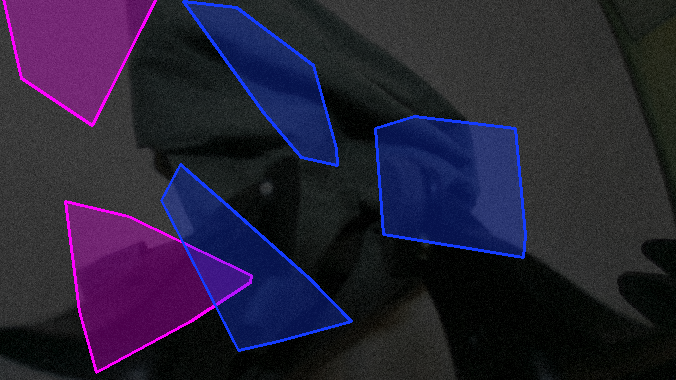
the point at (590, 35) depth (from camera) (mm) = 387
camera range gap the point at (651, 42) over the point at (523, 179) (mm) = 140
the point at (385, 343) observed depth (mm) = 216
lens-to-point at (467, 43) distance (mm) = 321
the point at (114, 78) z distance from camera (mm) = 209
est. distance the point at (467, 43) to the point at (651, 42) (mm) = 353
